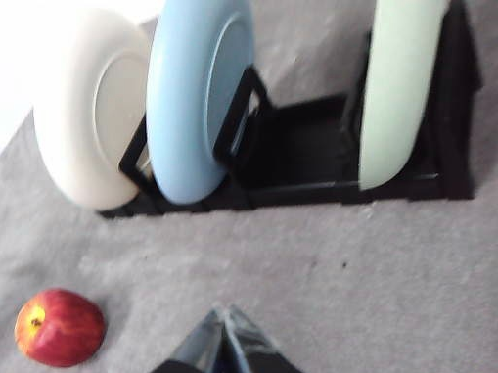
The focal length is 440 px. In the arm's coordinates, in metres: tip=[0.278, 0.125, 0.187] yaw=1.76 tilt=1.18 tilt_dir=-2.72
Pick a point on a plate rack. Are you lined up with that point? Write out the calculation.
Plate rack: pixel (315, 147)
Going straight down, the gripper lands: below the image
Error right in the image ≈ 0.011 m
Error up in the image ≈ 0.264 m
Image right, in the arm's axes = (cos(yaw), sin(yaw)) = (cos(1.76), sin(1.76)) = (-0.188, 0.982)
Image up, in the arm's axes = (-sin(yaw), cos(yaw)) = (-0.982, -0.188)
Move = error right · image right + error up · image up = 0.011 · (-0.188, 0.982) + 0.264 · (-0.982, -0.188) = (-0.261, -0.039) m
Target = tip + move = (0.278, 0.125) + (-0.261, -0.039) = (0.017, 0.086) m
Length of the move = √((-0.261)² + (-0.039)²) = 0.264 m
Lined up (within 0.02 m)? 0.264 ≥ 0.02, so no
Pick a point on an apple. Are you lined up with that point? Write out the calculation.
Apple: pixel (60, 327)
Going straight down, the gripper lands: below the image
Error right in the image ≈ -0.236 m
Error up in the image ≈ 0.132 m
Image right, in the arm's axes = (cos(yaw), sin(yaw)) = (cos(1.76), sin(1.76)) = (-0.188, 0.982)
Image up, in the arm's axes = (-sin(yaw), cos(yaw)) = (-0.982, -0.188)
Move = error right · image right + error up · image up = -0.236 · (-0.188, 0.982) + 0.132 · (-0.982, -0.188) = (-0.085, -0.257) m
Target = tip + move = (0.278, 0.125) + (-0.085, -0.257) = (0.193, -0.132) m
Length of the move = √((-0.085)² + (-0.257)²) = 0.271 m
Lined up (within 0.02 m)? 0.271 ≥ 0.02, so no
